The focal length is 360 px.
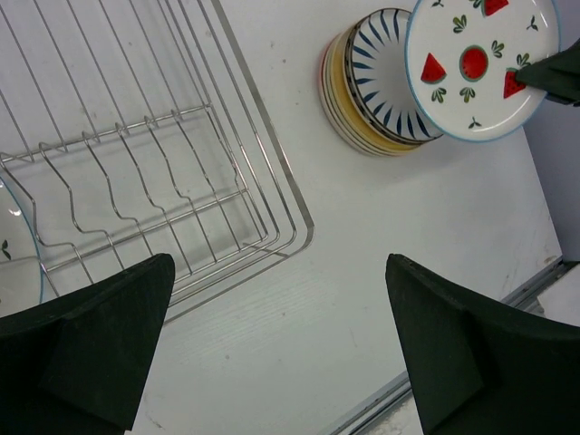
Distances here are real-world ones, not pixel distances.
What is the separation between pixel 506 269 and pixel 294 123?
19.40 inches

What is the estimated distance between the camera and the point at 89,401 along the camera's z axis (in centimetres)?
9.0

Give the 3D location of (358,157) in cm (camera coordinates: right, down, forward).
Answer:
(9.9, -9.8, 53.2)

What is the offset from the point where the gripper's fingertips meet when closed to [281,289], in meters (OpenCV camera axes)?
(-0.008, 0.070, 0.304)

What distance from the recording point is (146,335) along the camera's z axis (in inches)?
4.87

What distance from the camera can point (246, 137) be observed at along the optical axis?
1.490ft

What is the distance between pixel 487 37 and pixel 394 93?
0.123 m

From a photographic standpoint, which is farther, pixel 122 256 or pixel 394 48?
pixel 394 48

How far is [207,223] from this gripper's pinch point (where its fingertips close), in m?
0.287

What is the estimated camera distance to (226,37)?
1.495ft

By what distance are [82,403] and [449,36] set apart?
485 mm

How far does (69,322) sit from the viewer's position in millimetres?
82

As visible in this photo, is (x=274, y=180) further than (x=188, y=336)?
Yes

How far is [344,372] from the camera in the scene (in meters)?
0.481

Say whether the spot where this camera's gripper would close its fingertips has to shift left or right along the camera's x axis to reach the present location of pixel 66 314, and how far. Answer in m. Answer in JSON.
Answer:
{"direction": "left", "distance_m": 0.048}

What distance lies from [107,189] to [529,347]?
398 mm

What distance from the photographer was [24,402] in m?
0.070

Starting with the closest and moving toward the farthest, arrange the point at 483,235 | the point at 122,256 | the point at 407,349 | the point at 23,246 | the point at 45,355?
the point at 45,355, the point at 407,349, the point at 23,246, the point at 122,256, the point at 483,235

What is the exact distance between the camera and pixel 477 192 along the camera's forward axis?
649 millimetres

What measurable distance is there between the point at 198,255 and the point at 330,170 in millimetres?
220

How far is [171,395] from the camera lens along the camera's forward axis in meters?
0.382

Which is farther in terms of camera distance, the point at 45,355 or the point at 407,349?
the point at 407,349

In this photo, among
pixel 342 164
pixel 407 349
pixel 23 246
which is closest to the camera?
pixel 407 349

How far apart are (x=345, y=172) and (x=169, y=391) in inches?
14.17

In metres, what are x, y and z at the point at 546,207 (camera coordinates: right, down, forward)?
(0.546, -0.031, 0.751)

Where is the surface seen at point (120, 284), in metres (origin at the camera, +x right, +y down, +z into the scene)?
(-0.053, 0.019, 0.108)

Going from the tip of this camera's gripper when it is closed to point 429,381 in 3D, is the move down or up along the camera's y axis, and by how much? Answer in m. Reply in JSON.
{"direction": "down", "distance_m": 0.031}
